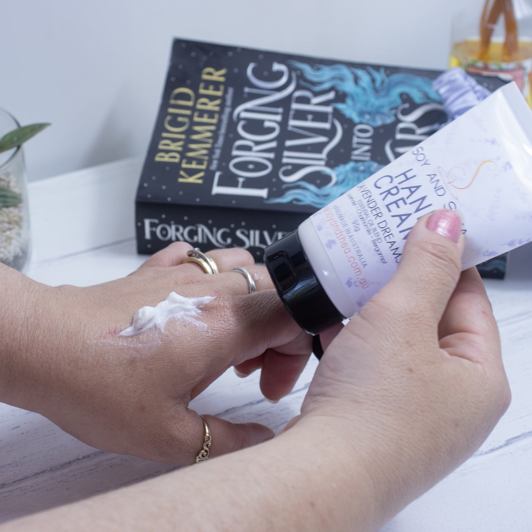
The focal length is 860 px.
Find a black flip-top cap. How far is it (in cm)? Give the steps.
Location: (299, 285)
Edges: (275, 241), (324, 330)
Apparent size = sqrt((324 - 275)^2 + (330 - 241)^2) = 102 px
Physical size ≈ 4.0 cm
Distance from the camera = focal length * physical size / apparent size = 860 * 4.0 / 102 = 33.7 cm
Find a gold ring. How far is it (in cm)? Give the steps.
Location: (205, 442)
Edges: (203, 461), (206, 419)
Apparent size = sqrt((206 - 203)^2 + (461 - 419)^2) = 42 px
Physical size ≈ 1.7 cm
Distance from the camera = focal length * physical size / apparent size = 860 * 1.7 / 42 = 34.8 cm
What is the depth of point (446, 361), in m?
0.306
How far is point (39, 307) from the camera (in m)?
0.351
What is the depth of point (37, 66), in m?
0.525
